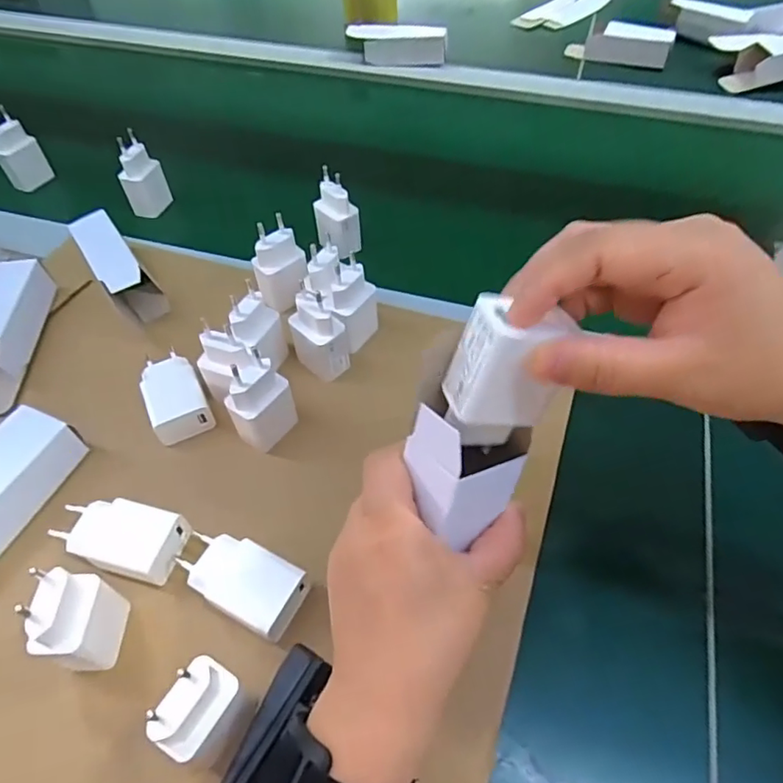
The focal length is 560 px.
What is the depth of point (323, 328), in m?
0.396
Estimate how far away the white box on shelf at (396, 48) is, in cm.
76.3
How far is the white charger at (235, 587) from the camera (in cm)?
32.4
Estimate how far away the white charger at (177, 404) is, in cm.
41.0
